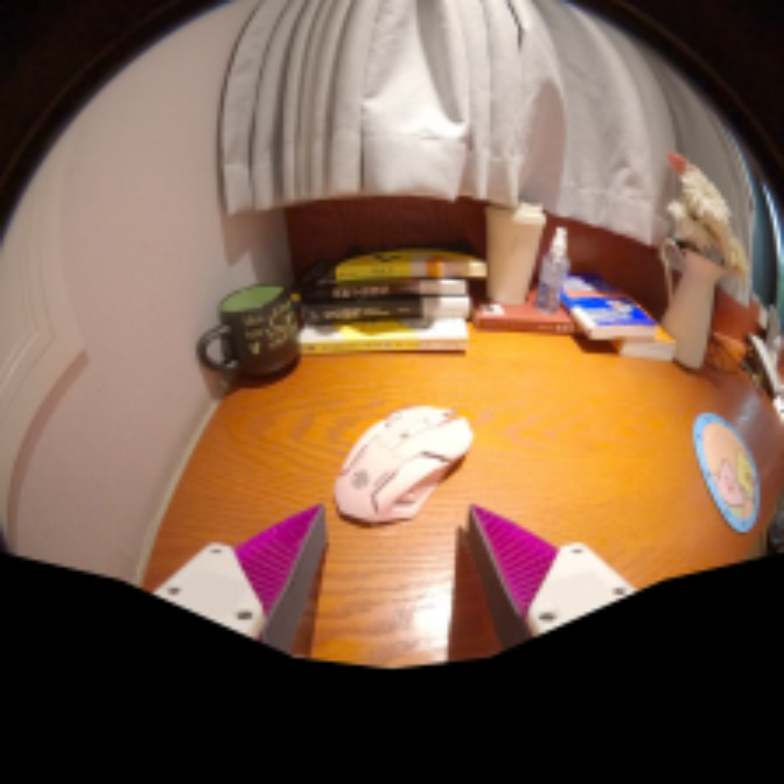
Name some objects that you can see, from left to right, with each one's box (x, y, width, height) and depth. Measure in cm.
- black mug: [196, 284, 105, 94]; 29.2 cm
- book: [298, 276, 171, 25]; 37.8 cm
- book: [301, 318, 168, 36]; 37.3 cm
- book: [301, 298, 171, 28]; 38.6 cm
- book: [304, 248, 182, 36]; 38.4 cm
- white computer mouse: [336, 406, 136, 116]; 20.5 cm
- book: [472, 290, 106, 46]; 41.0 cm
- clear spray bottle: [536, 228, 34, 87]; 36.3 cm
- book: [560, 276, 98, 64]; 39.0 cm

